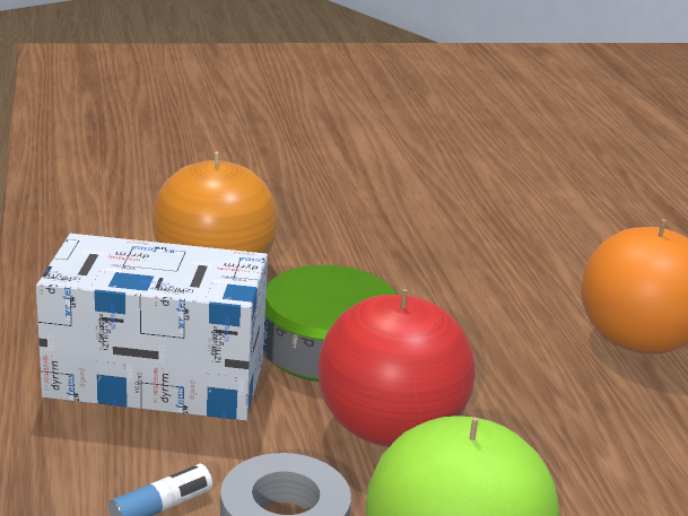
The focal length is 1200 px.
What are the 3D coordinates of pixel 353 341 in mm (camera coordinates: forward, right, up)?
(600, 4, -42)

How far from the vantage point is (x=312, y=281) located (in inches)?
28.06

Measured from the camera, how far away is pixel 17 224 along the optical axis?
0.83 m

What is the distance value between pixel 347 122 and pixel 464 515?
0.60 meters

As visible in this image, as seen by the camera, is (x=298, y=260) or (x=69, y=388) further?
(x=298, y=260)

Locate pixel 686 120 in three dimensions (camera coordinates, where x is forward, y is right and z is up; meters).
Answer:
(1.107, 0.312, 0.126)

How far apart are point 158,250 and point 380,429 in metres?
0.16

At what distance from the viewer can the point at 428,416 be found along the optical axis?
0.60 metres

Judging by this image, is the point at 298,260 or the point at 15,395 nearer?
the point at 15,395

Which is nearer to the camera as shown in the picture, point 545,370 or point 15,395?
point 15,395

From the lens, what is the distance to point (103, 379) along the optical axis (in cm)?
63.8

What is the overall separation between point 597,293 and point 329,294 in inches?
6.21

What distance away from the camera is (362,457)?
2.041ft

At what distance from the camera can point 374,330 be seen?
0.60m

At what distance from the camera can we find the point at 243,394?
634mm

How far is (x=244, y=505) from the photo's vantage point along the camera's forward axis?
1.811ft

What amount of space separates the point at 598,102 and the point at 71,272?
0.65 m
